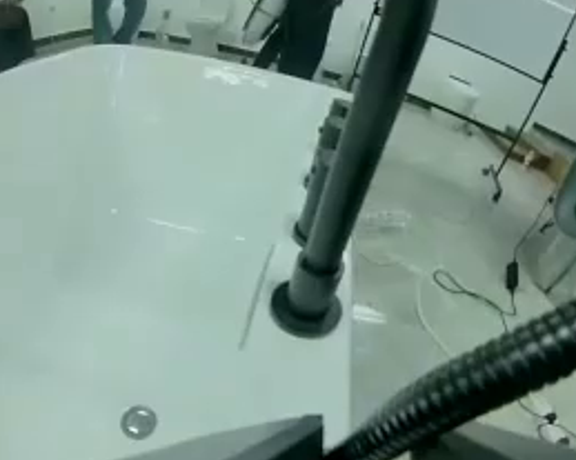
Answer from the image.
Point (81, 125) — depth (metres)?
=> 0.798 metres
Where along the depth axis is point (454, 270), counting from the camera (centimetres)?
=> 120.8 centimetres
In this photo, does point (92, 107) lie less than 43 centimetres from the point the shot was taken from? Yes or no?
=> No
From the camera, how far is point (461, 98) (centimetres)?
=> 298.1 centimetres
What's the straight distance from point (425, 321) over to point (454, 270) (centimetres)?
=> 35.3 centimetres
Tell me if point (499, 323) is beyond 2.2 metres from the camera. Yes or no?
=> No
